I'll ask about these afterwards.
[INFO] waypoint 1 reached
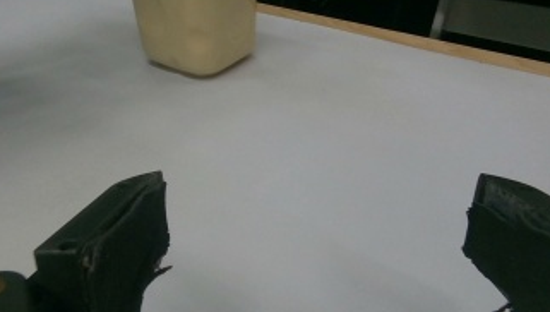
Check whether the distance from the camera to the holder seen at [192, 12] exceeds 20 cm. Yes
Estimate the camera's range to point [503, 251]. 7.9 cm
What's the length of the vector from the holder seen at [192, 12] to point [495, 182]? 25.5 cm
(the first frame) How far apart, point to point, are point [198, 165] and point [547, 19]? 161.4 cm
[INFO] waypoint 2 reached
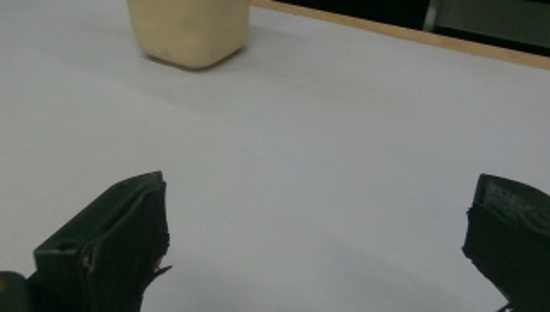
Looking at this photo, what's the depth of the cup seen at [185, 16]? 28.7 cm
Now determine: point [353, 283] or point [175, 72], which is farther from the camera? Point [175, 72]
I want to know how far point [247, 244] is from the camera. 17.7 cm
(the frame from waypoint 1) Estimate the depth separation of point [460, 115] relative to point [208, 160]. 4.9 cm
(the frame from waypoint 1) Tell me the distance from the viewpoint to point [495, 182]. 8.3 cm
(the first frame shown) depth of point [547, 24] 136.7 cm
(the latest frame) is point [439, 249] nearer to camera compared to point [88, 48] Yes
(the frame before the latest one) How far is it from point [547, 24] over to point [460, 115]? 145.4 cm
